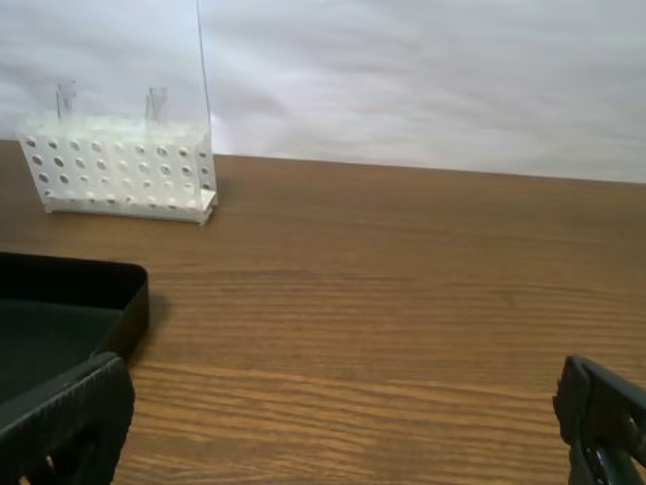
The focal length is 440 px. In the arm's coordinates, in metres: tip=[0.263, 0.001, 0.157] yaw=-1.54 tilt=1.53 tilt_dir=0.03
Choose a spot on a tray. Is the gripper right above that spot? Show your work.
Tray: at (19, 314)
Spot straight below the gripper: below the picture
Error right in the picture ≈ -0.252 m
Error up in the picture ≈ 0.195 m
Picture right, in the arm's axes = (cos(yaw), sin(yaw)) = (cos(-1.54), sin(-1.54)) = (0.031, -1.000)
Picture up, in the arm's axes = (-sin(yaw), cos(yaw)) = (1.000, 0.031)
Move = error right × picture right + error up × picture up = -0.252 × (0.031, -1.000) + 0.195 × (1.000, 0.031) = (0.187, 0.258) m
Target = tip + move = (0.263, 0.001) + (0.187, 0.258) = (0.450, 0.259) m
Length of the move = √(0.187² + 0.258²) = 0.319 m
Lined up (within 0.02 m)? 0.319 ≥ 0.02, so no
